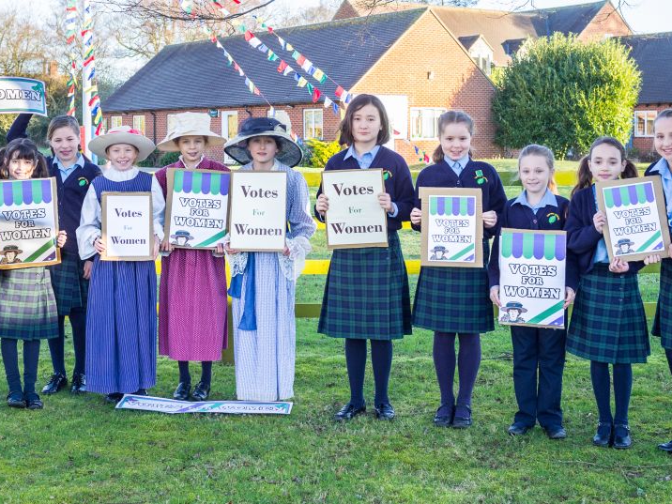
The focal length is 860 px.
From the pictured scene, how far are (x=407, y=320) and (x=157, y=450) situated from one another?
63.3 inches

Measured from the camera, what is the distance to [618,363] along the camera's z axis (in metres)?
4.47

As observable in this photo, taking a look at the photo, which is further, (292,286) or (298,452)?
(292,286)

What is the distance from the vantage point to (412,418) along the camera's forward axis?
5023 mm

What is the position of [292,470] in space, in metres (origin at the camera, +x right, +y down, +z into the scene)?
(-0.21, 1.06, 4.14)

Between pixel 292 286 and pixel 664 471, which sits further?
pixel 292 286

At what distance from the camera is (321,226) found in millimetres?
7152

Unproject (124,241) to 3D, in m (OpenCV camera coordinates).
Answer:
(-1.26, -0.06, 5.04)

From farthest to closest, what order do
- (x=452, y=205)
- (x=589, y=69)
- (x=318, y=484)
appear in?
1. (x=589, y=69)
2. (x=452, y=205)
3. (x=318, y=484)

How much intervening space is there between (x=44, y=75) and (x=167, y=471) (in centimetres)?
3612

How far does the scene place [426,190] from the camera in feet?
15.5

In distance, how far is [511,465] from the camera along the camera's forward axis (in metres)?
4.26

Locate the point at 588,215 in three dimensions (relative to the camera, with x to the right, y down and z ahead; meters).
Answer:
(1.31, -0.19, 4.52)

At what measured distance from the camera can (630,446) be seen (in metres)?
4.52

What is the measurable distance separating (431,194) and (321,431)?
144cm

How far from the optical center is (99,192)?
5.12 metres

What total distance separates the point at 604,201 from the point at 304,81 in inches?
114

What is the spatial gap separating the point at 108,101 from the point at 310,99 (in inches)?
494

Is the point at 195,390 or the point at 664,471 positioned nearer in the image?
the point at 664,471

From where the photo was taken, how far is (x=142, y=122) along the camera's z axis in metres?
36.4

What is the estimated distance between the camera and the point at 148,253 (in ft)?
16.6

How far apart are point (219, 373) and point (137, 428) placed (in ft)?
4.54

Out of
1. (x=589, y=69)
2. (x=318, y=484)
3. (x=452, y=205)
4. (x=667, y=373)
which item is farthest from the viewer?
(x=589, y=69)
